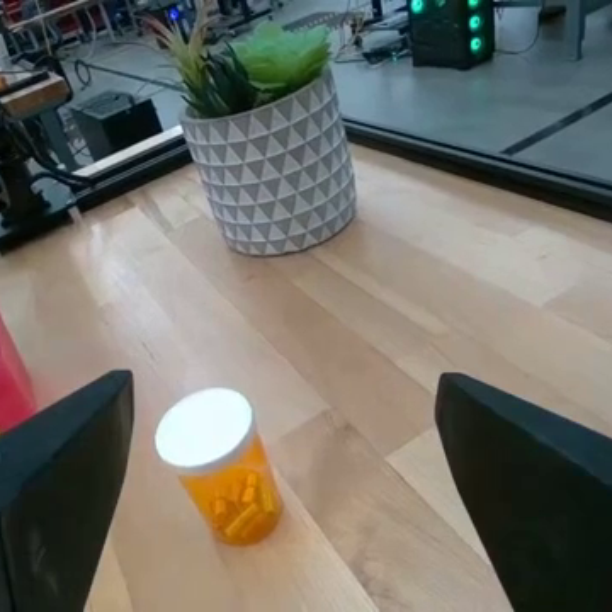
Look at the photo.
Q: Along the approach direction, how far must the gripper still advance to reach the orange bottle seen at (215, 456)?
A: 3.7 in more.
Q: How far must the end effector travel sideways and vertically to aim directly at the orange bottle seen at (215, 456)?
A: Translate 0.8 in left and 3.3 in down.
